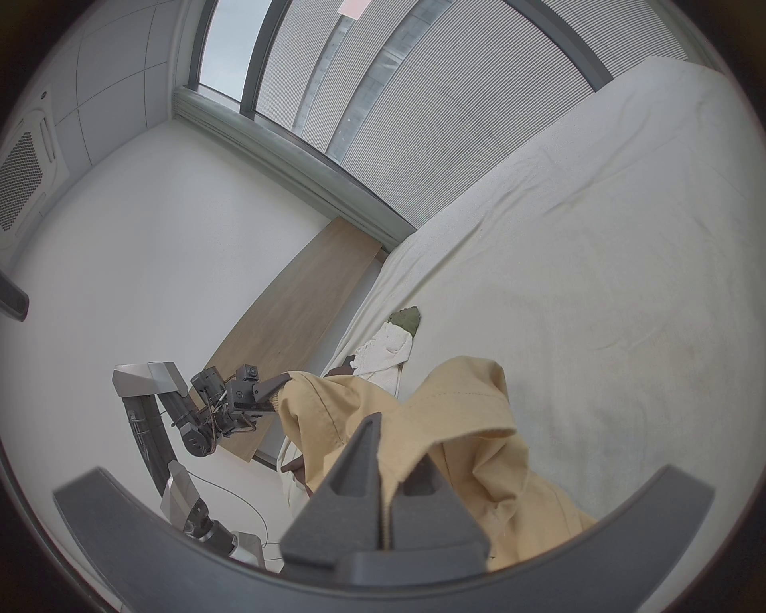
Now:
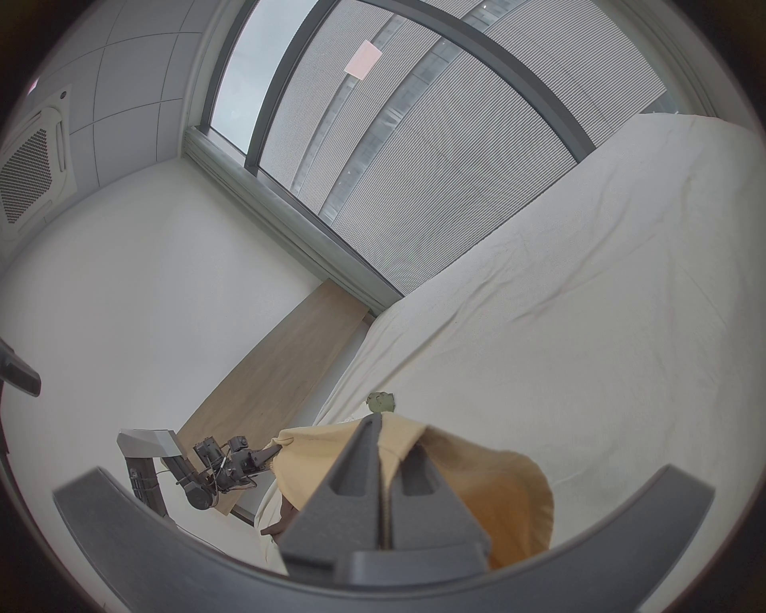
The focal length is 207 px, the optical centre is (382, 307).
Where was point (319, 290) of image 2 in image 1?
[329, 228]
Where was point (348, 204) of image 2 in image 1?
[354, 136]
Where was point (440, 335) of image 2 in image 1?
[465, 245]
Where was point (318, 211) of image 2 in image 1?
[324, 150]
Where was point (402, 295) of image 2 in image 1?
[416, 228]
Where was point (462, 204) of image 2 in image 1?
[478, 129]
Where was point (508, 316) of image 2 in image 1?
[539, 211]
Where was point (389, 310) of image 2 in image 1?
[404, 243]
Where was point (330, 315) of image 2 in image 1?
[343, 252]
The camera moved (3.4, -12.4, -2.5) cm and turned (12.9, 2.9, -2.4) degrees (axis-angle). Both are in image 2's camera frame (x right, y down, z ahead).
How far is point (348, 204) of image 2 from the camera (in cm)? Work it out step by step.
Match in image 1: (354, 136)
Lens distortion: too large to triangulate
Depth by eye ~ 126.9 cm
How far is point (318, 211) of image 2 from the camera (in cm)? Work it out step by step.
Match in image 1: (324, 150)
Lens distortion: too large to triangulate
Depth by eye ~ 138.0 cm
